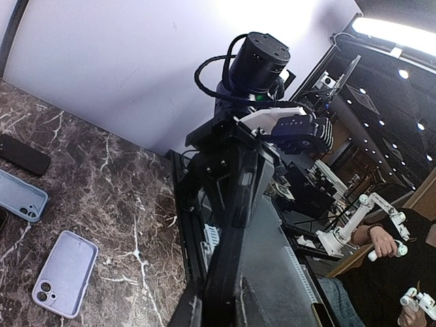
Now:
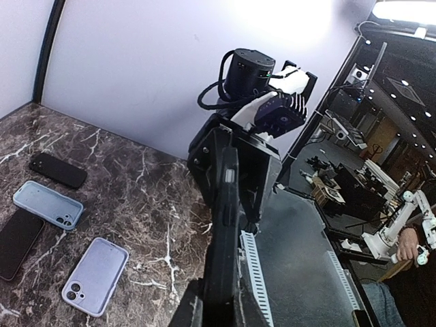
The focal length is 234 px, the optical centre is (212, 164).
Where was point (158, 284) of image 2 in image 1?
[129, 280]
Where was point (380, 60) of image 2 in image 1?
[351, 71]
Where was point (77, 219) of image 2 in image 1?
[42, 210]
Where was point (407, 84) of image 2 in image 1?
[365, 93]
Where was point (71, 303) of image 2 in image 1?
[42, 305]
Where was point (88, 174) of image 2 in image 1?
[51, 159]
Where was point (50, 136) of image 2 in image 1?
[11, 116]
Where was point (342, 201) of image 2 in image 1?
[291, 199]
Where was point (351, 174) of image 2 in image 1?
[302, 173]
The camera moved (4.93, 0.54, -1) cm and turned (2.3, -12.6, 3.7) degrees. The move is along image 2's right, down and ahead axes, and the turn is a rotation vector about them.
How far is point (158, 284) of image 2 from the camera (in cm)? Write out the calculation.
Match in image 1: (129, 280)
Lens distortion: too large to triangulate
Estimated depth ≈ 39.3 cm
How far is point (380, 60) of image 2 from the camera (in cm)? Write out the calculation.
Match in image 1: (351, 71)
Lens distortion: too large to triangulate
Estimated depth ≈ 55.2 cm
